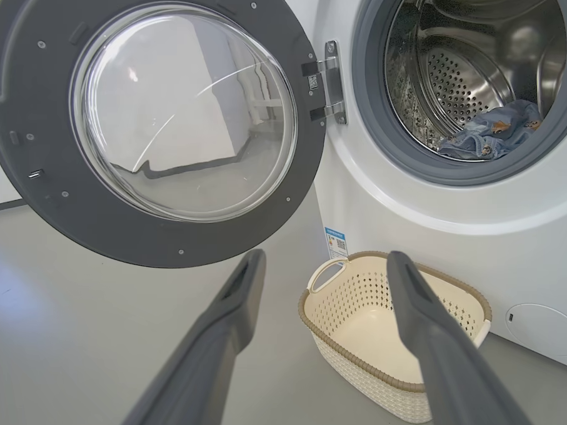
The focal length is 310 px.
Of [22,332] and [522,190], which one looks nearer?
[522,190]

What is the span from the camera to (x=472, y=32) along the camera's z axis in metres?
0.547

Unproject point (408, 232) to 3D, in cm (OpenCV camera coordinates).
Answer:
(21.2, 3.4, 50.3)

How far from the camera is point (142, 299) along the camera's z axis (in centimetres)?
82.8

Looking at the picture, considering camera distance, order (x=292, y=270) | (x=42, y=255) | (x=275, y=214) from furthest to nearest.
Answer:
(x=42, y=255), (x=292, y=270), (x=275, y=214)

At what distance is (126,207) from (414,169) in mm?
411

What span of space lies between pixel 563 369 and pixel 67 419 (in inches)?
32.23

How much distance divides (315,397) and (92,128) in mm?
485

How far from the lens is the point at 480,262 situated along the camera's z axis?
42.5 cm

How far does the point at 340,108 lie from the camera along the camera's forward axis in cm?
50.5

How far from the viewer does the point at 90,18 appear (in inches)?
13.21

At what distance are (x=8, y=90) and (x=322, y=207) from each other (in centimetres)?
50.6

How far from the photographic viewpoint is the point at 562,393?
1.251 feet

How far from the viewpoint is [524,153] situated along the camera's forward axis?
331 millimetres

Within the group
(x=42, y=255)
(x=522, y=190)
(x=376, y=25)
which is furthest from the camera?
(x=42, y=255)

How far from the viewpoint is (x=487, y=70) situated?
0.568m

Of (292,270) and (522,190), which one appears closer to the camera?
(522,190)

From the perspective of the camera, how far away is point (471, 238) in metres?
0.419

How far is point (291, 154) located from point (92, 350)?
24.35 inches

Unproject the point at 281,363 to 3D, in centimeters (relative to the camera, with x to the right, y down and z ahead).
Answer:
(-0.3, 27.2, 55.8)

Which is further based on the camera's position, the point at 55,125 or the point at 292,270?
the point at 292,270

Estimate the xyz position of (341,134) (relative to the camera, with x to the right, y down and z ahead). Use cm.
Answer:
(10.2, -14.0, 53.7)

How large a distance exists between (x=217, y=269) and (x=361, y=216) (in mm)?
466
